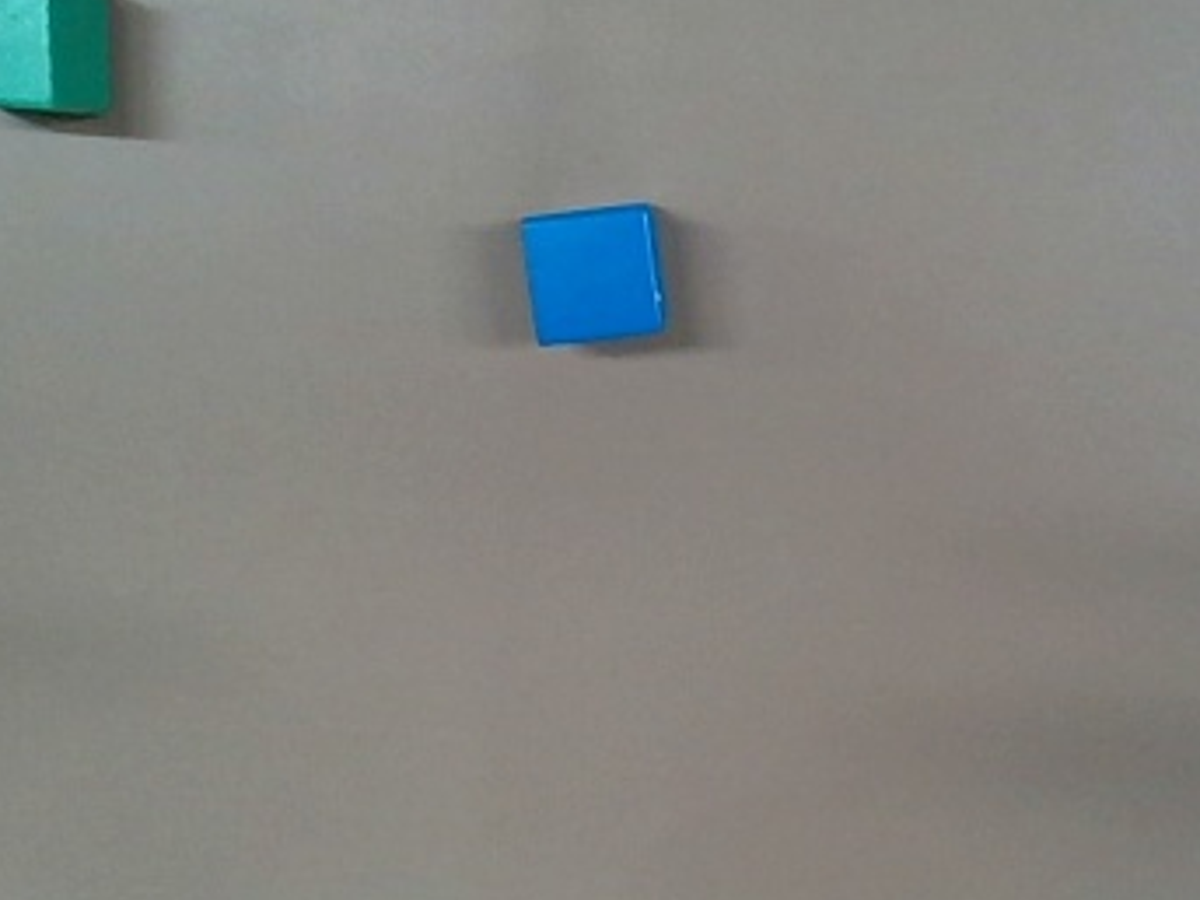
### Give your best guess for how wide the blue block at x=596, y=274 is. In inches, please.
2.1

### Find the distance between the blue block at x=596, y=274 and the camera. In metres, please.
0.521

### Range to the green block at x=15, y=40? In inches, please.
19.6

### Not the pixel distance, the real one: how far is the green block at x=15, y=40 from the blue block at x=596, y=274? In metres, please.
0.230

